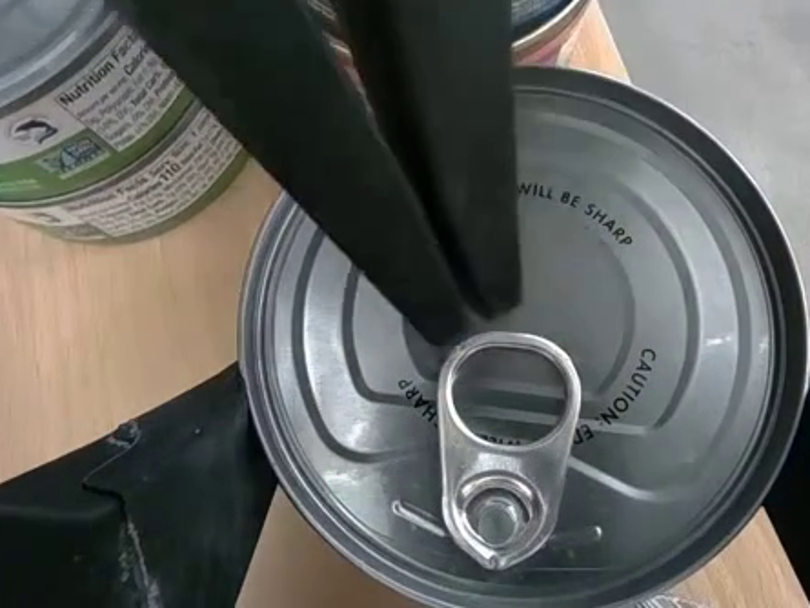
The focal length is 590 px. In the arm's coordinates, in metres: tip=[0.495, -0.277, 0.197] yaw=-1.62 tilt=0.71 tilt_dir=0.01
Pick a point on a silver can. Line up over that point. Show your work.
Silver can: pixel (650, 317)
Spot straight below the gripper: (525, 382)
Error right in the picture ≈ 0.018 m
Error up in the picture ≈ 0.005 m
Picture right, in the arm's axes = (cos(yaw), sin(yaw)) = (cos(-1.62), sin(-1.62)) = (-0.049, -0.999)
Picture up, in the arm's axes = (-sin(yaw), cos(yaw)) = (0.999, -0.049)
Move = error right × picture right + error up × picture up = 0.018 × (-0.049, -0.999) + 0.005 × (0.999, -0.049) = (0.004, -0.018) m
New position = tip + move = (0.495, -0.277) + (0.004, -0.018) = (0.499, -0.295) m
Distance to move = √(0.004² + (-0.018)²) = 0.018 m
Already lined up (within 0.02 m)? 0.018 < 0.02, so yes
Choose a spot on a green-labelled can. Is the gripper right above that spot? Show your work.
Green-labelled can: pixel (86, 117)
Spot straight below the gripper: (525, 382)
Error right in the picture ≈ -0.088 m
Error up in the picture ≈ 0.053 m
Picture right, in the arm's axes = (cos(yaw), sin(yaw)) = (cos(-1.62), sin(-1.62)) = (-0.049, -0.999)
Picture up, in the arm's axes = (-sin(yaw), cos(yaw)) = (0.999, -0.049)
Move = error right × picture right + error up × picture up = -0.088 × (-0.049, -0.999) + 0.053 × (0.999, -0.049) = (0.057, 0.085) m
New position = tip + move = (0.495, -0.277) + (0.057, 0.085) = (0.552, -0.192) m
Distance to move = √(0.057² + 0.085²) = 0.102 m
Lined up (within 0.02 m)? 0.102 ≥ 0.02, so no
